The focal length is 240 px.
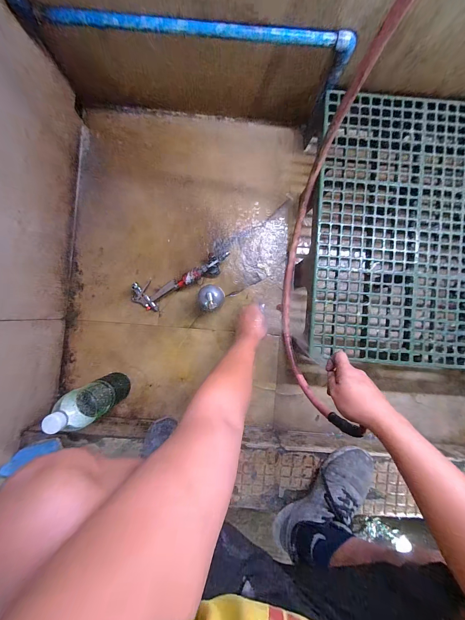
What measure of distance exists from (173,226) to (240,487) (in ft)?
2.31

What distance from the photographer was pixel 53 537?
0.623ft

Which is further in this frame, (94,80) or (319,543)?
(94,80)

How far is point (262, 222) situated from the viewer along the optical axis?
68.9 centimetres

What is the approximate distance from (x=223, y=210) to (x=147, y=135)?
0.995 feet

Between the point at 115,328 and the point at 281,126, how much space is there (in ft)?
2.47

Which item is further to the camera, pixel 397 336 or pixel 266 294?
pixel 266 294

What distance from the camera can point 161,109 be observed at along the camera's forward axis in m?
0.68

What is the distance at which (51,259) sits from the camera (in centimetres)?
60.8

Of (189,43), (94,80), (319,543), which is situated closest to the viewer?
(319,543)

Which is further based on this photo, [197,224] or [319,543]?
[197,224]

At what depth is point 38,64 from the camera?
0.51 metres

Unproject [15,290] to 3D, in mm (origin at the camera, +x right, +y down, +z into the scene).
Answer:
(-487, -43, 540)

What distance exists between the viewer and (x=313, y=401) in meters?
0.57

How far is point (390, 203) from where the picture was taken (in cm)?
55.3

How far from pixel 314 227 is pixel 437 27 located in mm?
390

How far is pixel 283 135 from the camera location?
2.281ft

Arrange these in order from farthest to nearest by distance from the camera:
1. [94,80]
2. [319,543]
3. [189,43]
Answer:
1. [94,80]
2. [189,43]
3. [319,543]

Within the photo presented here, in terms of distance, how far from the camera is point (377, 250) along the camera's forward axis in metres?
0.55

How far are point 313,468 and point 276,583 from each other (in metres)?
0.29

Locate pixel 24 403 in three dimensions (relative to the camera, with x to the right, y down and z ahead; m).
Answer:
(-0.505, 0.228, 0.585)

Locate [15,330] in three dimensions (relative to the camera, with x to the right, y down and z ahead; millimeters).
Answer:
(-465, 45, 516)

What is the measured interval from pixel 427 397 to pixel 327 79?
86.3 cm
